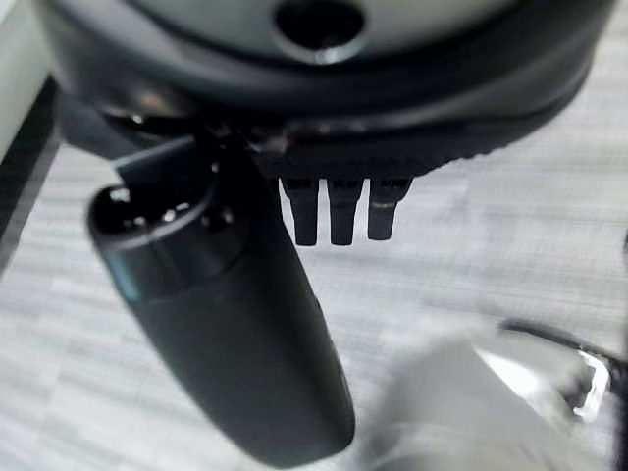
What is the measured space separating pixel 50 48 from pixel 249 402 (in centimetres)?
11.1

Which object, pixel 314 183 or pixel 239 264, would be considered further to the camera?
pixel 314 183

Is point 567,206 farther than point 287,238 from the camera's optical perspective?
Yes

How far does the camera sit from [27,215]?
3.181 ft

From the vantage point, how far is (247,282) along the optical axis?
0.085 metres

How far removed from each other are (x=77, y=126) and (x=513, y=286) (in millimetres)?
638

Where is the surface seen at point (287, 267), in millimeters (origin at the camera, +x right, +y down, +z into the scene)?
(-8, 7, 95)

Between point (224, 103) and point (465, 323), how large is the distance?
59.0 cm

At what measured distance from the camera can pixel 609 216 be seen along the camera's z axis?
0.521 meters

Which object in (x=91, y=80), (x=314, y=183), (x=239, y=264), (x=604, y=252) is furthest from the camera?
(x=604, y=252)

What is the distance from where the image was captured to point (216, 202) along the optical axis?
0.245ft

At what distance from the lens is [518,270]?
0.543 meters

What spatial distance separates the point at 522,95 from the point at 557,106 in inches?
0.61

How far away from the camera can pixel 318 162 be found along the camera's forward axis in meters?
0.078

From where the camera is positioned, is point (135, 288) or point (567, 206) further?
point (567, 206)

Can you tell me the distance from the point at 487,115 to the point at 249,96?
0.051m

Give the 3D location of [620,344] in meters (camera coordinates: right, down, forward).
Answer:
(0.506, 0.164, 0.480)

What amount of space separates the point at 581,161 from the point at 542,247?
0.181 m

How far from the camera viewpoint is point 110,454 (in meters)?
0.708

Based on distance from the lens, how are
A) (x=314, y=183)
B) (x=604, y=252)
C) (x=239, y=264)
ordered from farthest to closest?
1. (x=604, y=252)
2. (x=314, y=183)
3. (x=239, y=264)

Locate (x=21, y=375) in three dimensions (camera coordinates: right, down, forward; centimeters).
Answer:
(-83.8, 37.2, 83.7)

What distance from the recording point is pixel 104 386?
29.68 inches

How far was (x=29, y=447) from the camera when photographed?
0.782 m
